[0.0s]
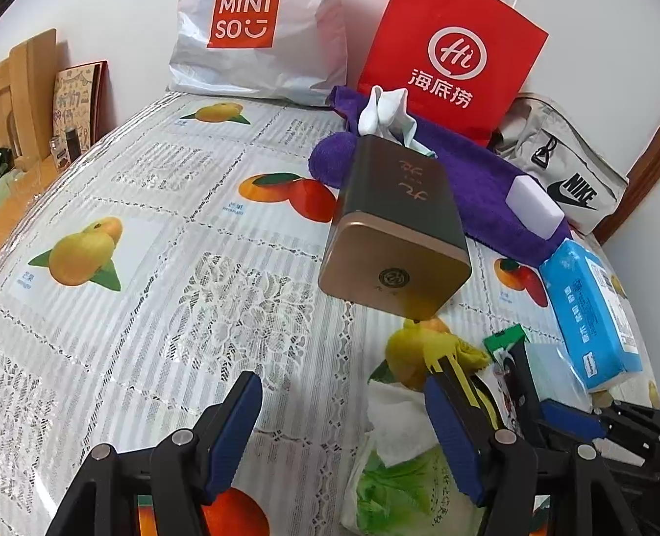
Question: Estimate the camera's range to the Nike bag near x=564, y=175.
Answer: 39 centimeters.

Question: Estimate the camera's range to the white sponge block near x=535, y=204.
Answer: 31 centimeters.

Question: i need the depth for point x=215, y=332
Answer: 15 centimeters.

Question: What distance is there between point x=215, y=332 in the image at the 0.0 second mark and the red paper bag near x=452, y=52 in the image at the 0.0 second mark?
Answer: 45 centimeters.

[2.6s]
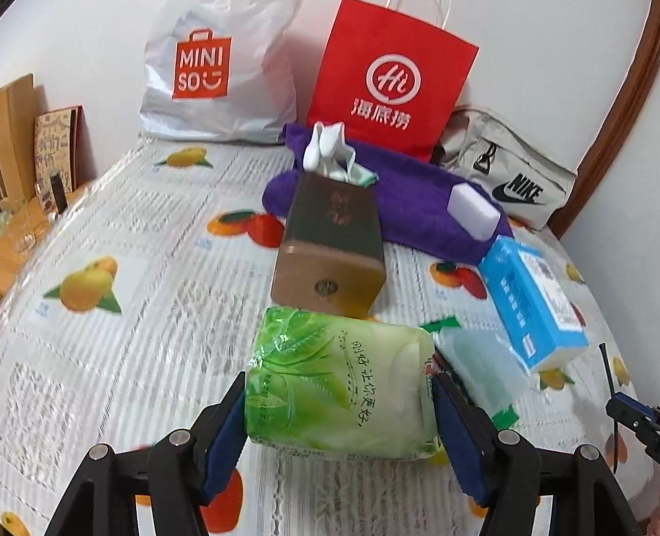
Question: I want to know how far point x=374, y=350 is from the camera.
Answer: 11 centimeters.

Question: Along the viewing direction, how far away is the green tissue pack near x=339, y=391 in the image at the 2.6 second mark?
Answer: 10 centimeters.

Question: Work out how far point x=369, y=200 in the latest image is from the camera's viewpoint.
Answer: 28 centimeters.

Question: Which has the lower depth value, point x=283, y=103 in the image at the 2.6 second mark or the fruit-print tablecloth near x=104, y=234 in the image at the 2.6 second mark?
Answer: The fruit-print tablecloth near x=104, y=234 in the image at the 2.6 second mark.

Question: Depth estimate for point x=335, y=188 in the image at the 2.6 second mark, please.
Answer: 27 centimeters.

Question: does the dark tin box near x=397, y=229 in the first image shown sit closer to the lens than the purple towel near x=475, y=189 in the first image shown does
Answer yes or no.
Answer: Yes.

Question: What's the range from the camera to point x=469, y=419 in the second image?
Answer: 8 centimeters.

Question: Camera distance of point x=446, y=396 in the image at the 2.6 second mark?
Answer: 9 centimeters.

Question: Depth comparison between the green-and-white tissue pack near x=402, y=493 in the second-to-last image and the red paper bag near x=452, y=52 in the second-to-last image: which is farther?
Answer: The red paper bag.

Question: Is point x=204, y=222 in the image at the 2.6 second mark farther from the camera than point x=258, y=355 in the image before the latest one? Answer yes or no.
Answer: Yes.

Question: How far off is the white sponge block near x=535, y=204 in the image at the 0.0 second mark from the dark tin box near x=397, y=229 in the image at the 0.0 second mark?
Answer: 28 centimeters.

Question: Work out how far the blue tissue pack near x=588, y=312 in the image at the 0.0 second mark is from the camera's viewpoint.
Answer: 21 centimeters.

